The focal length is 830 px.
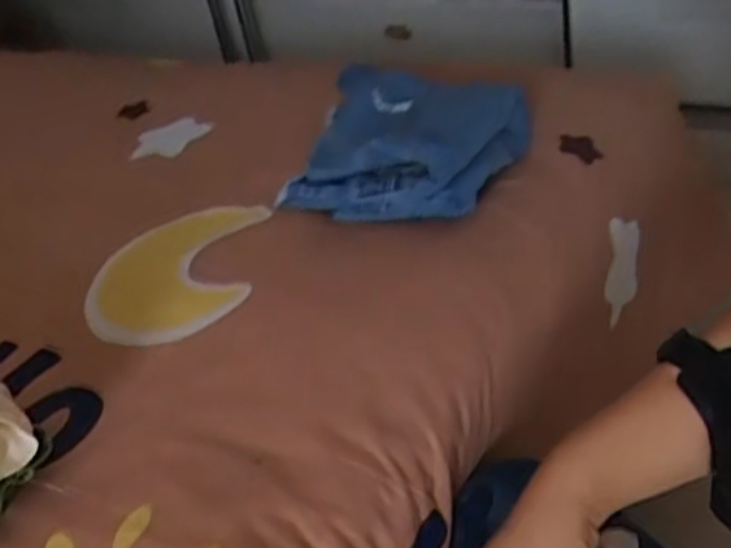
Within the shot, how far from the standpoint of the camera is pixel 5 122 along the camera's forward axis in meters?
1.298

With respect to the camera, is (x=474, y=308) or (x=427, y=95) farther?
(x=427, y=95)

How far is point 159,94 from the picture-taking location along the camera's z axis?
1115mm

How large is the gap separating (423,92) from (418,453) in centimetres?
40.0

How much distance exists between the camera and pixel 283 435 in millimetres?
561

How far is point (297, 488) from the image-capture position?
530 mm

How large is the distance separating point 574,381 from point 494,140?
0.243m

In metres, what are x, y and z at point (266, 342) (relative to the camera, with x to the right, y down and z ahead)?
(-0.076, 0.053, 0.645)

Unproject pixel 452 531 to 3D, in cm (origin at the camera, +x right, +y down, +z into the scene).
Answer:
(5.9, 17.6, 56.3)

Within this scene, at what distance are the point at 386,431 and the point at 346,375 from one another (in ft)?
0.192

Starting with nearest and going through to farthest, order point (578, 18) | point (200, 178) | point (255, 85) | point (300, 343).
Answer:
point (300, 343)
point (200, 178)
point (255, 85)
point (578, 18)

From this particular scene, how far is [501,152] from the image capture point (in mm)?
796

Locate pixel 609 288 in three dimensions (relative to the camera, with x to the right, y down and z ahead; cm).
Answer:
(24.1, 1.5, 80.6)

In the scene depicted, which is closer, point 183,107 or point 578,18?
point 183,107

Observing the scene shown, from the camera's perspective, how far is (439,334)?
640 mm

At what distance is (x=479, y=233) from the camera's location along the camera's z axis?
0.735 metres

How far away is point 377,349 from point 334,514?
0.141 metres

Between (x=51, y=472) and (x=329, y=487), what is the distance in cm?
18.9

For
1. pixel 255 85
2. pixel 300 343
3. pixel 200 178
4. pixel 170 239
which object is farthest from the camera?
pixel 255 85

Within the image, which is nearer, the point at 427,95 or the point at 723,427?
the point at 723,427

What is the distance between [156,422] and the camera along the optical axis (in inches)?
22.93

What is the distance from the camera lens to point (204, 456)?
1.832 ft

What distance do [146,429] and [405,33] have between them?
5.588ft
